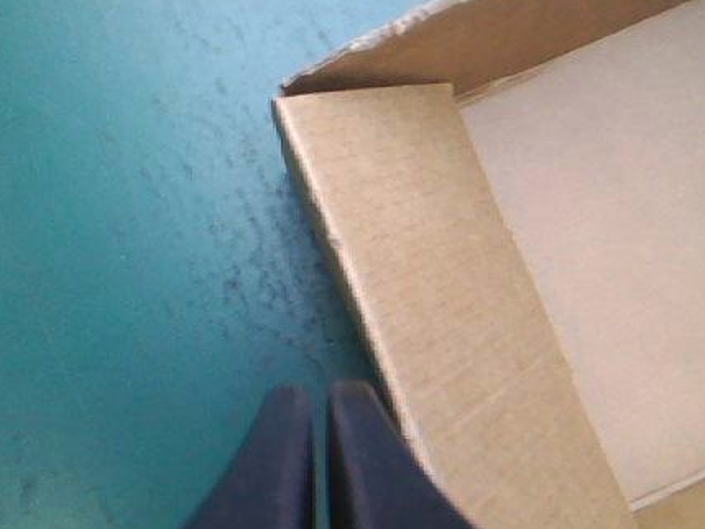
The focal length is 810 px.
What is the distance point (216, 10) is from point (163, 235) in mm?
96

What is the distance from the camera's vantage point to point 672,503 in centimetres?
29.7

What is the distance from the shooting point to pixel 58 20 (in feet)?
1.079

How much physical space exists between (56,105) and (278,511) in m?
0.283

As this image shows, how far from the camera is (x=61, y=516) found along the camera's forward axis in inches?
12.41

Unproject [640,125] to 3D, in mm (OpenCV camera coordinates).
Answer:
(110, -54, 318)

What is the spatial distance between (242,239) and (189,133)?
1.91 inches

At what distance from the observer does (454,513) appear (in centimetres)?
8.2

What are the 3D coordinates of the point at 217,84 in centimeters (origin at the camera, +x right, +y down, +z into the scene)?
(-5.5, -7.4, 32.9)

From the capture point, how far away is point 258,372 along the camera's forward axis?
12.66 inches

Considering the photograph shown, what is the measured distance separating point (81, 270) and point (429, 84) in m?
0.156

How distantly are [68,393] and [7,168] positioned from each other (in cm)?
9.5

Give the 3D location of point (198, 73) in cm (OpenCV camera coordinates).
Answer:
(-6.4, -7.9, 32.9)

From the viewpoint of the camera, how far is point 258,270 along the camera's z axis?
1.065ft

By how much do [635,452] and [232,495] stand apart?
25.3 centimetres

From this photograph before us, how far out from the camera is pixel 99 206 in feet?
1.063

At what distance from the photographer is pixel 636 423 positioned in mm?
309

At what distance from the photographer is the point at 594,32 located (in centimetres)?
30.1
